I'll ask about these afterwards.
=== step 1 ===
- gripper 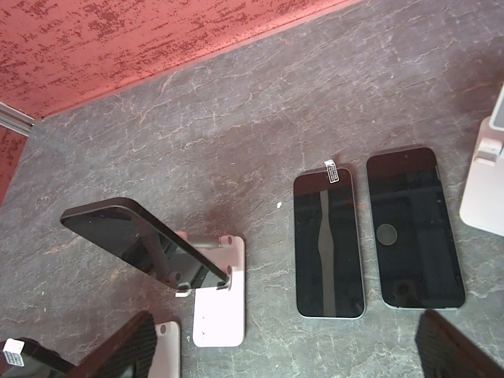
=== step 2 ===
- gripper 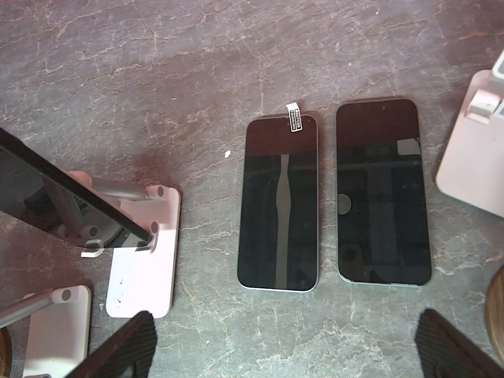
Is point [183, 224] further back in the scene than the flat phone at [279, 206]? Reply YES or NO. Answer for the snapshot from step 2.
YES.
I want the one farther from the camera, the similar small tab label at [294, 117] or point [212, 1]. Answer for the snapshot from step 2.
Point [212, 1].
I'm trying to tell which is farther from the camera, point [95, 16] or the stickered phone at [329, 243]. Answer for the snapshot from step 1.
Point [95, 16].
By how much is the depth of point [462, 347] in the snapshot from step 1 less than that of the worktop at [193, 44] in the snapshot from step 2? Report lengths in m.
0.260 metres.
